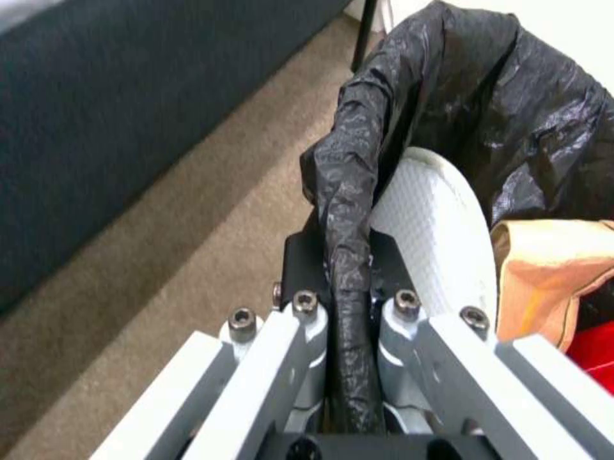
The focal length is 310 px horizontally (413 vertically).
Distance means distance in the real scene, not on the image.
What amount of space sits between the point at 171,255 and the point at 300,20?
32.4cm

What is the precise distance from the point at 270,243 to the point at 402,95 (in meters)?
0.41

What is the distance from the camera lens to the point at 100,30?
0.22 meters

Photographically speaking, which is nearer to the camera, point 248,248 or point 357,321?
point 357,321

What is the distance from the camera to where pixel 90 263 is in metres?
0.47

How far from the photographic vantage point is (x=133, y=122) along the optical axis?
274 mm

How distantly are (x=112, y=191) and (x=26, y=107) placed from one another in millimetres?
92

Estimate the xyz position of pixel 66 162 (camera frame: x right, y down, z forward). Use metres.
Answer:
(-0.186, -0.039, 0.241)

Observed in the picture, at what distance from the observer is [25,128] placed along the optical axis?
0.21 metres

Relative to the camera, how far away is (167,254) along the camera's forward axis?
1.621 feet

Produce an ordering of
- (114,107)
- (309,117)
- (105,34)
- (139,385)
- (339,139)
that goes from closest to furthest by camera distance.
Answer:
(339,139)
(105,34)
(114,107)
(139,385)
(309,117)

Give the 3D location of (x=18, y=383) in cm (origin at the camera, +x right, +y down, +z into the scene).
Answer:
(-37.1, 15.0, 40.2)

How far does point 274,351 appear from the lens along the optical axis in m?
0.08

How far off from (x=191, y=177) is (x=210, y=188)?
39 millimetres

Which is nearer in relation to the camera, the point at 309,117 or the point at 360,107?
the point at 360,107

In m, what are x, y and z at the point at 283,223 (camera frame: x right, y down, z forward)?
(-0.038, -0.007, 0.543)

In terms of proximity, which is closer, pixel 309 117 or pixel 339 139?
pixel 339 139

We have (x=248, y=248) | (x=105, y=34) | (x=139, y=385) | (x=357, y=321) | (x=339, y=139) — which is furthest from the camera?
(x=248, y=248)

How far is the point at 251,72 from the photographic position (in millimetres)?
376

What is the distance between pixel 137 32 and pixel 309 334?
0.24m

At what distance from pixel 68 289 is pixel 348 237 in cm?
50.6

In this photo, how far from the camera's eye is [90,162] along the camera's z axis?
258 mm

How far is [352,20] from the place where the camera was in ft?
2.56
